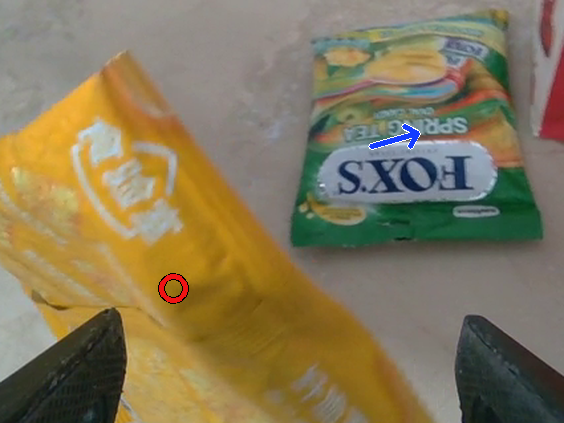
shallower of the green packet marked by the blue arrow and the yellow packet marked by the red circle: the yellow packet
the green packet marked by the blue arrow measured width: 12 cm
